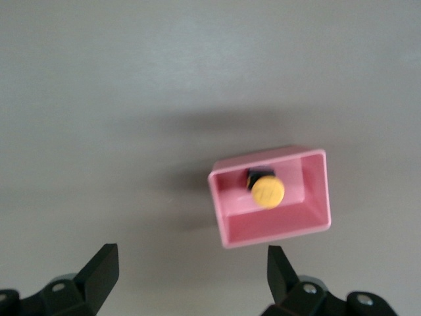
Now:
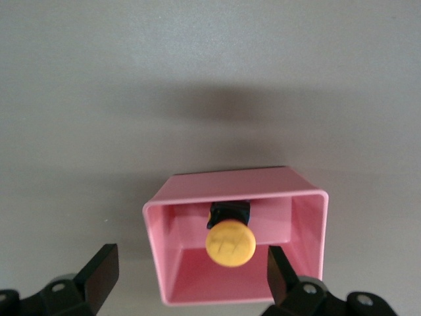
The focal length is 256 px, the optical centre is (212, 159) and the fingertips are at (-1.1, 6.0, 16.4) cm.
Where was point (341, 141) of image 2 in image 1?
[330, 122]
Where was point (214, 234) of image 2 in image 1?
[257, 186]
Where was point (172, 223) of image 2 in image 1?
[221, 194]
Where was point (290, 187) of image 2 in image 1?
[299, 151]
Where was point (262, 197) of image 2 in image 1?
[281, 160]
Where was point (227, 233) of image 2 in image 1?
[265, 184]
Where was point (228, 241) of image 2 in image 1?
[266, 189]
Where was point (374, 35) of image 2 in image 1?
[340, 51]
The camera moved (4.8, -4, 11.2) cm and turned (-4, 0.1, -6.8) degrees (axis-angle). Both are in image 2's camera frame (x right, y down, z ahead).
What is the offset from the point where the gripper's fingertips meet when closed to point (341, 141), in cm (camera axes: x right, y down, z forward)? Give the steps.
Same point in image 1: (330, 122)
Lens distortion: small
Corrected for the turn = (330, 122) rotated by (4, -0.1, 6.8) degrees = (335, 118)
Disparity in y = 118 − 141 = -23 px
Pixels from centre = 118 − 159 = -41 px
Depth = (focal length × move down − pixels from centre × move ahead) ÷ disparity = (256 × (-4) − (-41) × 11.2) ÷ (-23) = (-1024 − (-459.2)) ÷ (-23) = -564.8 ÷ (-23) = 24.6 cm
Right of the camera ≈ 12.6 cm
Down from the camera ≈ -1.7 cm
Offset = (right, down, depth) − fingertips = (12.6, -1.7, 24.6) − (-1.1, 6.0, 16.4) = (13.7, -7.7, 8.2) cm
Between the fingers? no
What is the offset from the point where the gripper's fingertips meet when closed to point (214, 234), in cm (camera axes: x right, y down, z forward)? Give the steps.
Same point in image 1: (257, 186)
Lens distortion: small
Corrected for the turn = (257, 186) rotated by (4, -0.1, 6.8) degrees = (254, 173)
Disparity in y = 173 − 234 = -61 px
Pixels from centre = 173 − 159 = 14 px
Depth = (focal length × move down − pixels from centre × move ahead) ÷ disparity = (256 × (-4) − 14 × 11.2) ÷ (-61) = (-1024 − 156.8) ÷ (-61) = -1180.8 ÷ (-61) = 19.4 cm
Right of the camera = (x − centre x) × depth ÷ focal length = (214 − 212) × 19.4 ÷ 256 = 0.2 cm
Down from the camera = (y − centre y) × depth ÷ focal length = (234 − 159) × 19.4 ÷ 256 = 5.7 cm
Offset = (right, down, depth) − fingertips = (0.2, 5.7, 19.4) − (-1.1, 6.0, 16.4) = (1.3, -0.3, 3.0) cm
Between the fingers? no
